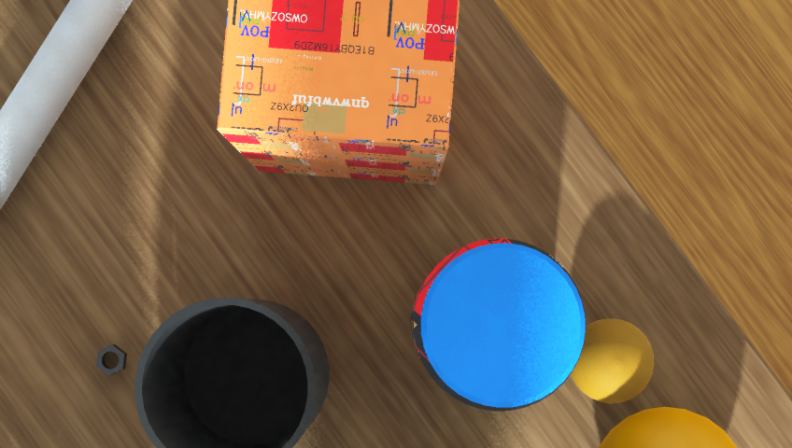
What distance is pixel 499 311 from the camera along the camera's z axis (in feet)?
1.679

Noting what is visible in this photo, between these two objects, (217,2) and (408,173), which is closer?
(408,173)

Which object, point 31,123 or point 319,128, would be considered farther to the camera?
point 31,123

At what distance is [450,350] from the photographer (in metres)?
0.511

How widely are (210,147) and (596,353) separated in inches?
8.32

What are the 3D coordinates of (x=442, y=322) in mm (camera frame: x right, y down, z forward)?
(18, 37, 512)

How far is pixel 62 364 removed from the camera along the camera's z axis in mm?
656

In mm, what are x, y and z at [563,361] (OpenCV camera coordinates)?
(63, 52, 511)

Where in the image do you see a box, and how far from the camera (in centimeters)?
(340, 86), 50.7 centimeters

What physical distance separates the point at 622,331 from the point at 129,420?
24.0 centimetres

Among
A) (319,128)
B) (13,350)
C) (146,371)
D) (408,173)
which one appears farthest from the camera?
(13,350)

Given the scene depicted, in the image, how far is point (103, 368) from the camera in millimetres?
650

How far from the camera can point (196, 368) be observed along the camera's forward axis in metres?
0.652

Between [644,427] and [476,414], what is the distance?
88mm

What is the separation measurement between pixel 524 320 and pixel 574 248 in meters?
0.155

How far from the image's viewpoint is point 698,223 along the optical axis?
1305 mm

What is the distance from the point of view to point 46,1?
2.190 ft

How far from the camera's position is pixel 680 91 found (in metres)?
1.313

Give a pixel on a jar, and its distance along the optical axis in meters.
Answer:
(499, 324), 0.512 meters
